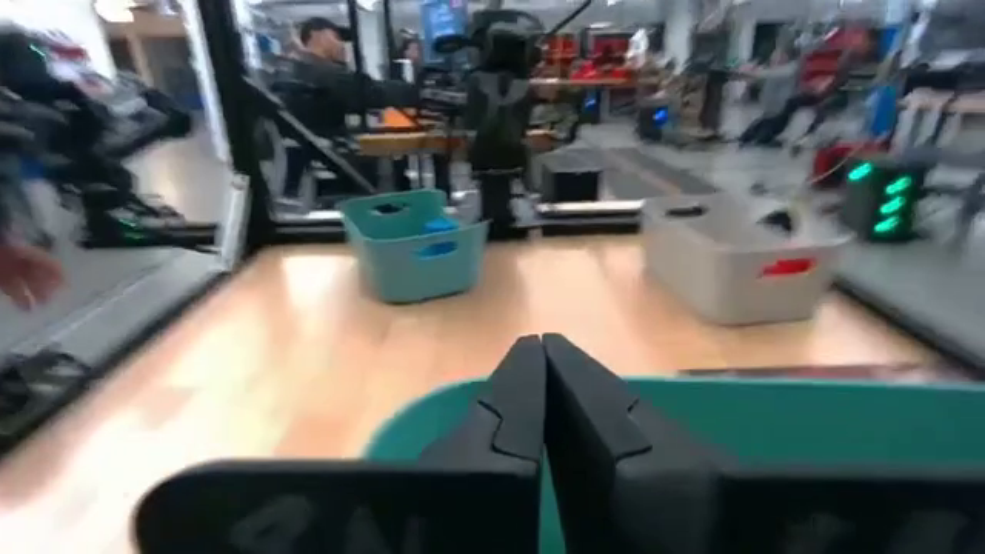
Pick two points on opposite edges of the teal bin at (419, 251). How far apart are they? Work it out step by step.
Physical size ≈ 14.7 cm
Edge pixels: (356, 255), (487, 233)
Size in pixels = √((487 − 356)² + (255 − 233)²) = 133 px
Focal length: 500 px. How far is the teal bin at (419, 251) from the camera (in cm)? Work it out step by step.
Depth = focal length × physical size / size in pixels = 500 × 14.7 / 133 = 55.3 cm
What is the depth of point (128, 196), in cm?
75.7
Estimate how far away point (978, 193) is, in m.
2.910
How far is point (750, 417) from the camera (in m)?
0.190
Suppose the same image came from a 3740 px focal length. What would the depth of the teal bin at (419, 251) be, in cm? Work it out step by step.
Depth = focal length × physical size / size in pixels = 3740 × 14.7 / 133 = 413.4 cm
